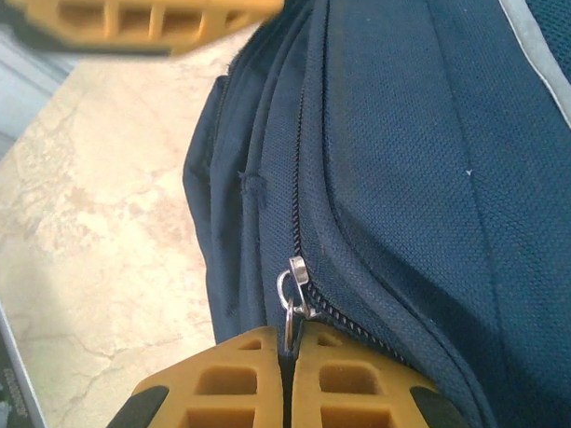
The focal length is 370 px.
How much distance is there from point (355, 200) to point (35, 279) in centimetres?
32.6

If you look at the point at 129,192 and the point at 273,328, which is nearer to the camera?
the point at 273,328

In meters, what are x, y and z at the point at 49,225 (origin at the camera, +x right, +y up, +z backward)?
(-0.211, -0.010, -0.327)

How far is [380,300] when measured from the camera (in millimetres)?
72

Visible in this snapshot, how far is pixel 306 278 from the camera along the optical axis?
0.09 m

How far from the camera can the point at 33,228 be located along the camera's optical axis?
0.34 m

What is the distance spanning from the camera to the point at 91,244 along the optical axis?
29.4cm

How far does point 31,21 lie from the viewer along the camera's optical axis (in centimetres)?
8.3

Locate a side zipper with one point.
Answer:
[296,197]

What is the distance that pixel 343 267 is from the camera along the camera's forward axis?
77 mm

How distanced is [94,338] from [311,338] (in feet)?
0.77

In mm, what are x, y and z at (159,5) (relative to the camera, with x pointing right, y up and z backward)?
(-31, 51, -88)

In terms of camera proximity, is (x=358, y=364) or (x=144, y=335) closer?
(x=358, y=364)

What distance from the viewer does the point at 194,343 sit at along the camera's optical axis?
0.734 ft

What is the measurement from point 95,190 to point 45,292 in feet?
0.30

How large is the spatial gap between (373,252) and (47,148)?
15.78 inches

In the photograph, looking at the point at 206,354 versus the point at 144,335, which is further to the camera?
the point at 144,335

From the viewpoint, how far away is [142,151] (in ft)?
1.01
